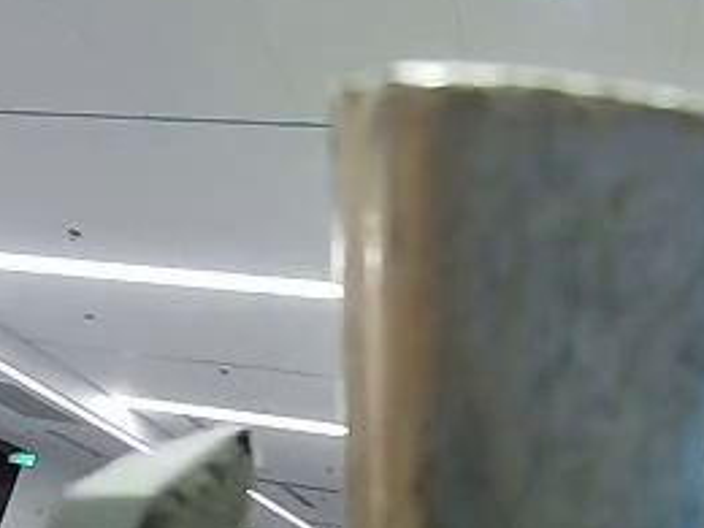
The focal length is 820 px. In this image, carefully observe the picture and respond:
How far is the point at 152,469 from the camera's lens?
0.07 metres

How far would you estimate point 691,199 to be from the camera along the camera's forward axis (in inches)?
2.39

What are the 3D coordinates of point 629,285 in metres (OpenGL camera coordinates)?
(0.020, -0.002, -0.060)

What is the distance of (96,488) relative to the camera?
7.0 centimetres

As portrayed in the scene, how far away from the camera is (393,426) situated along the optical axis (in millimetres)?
60

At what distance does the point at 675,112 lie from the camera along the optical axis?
0.06 meters

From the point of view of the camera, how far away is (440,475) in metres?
0.06

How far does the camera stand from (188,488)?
0.233 feet

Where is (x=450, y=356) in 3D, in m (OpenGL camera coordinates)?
(0.007, -0.007, -0.059)

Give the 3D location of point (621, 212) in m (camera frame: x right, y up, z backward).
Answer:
(0.019, 0.003, -0.060)

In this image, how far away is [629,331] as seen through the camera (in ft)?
0.20

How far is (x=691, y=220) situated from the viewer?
0.06 meters
